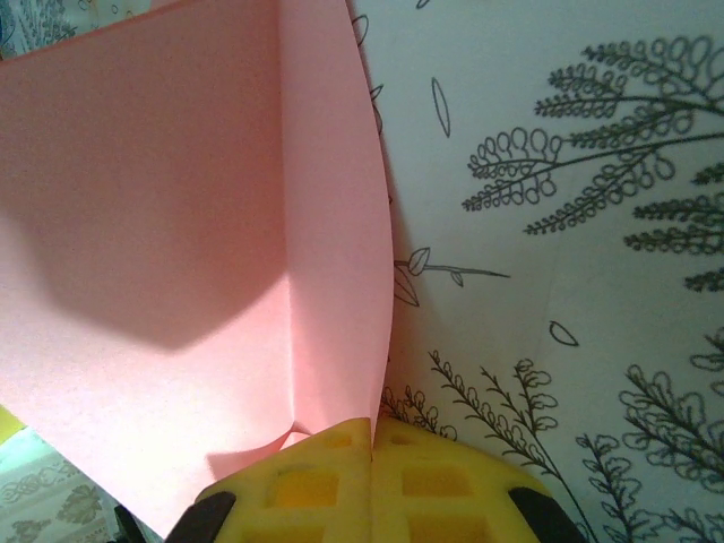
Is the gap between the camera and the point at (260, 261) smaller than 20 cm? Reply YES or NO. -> YES
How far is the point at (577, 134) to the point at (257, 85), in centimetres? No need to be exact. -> about 6 cm
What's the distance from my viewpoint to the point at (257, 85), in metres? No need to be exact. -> about 0.08 m
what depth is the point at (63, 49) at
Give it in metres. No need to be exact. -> about 0.06 m
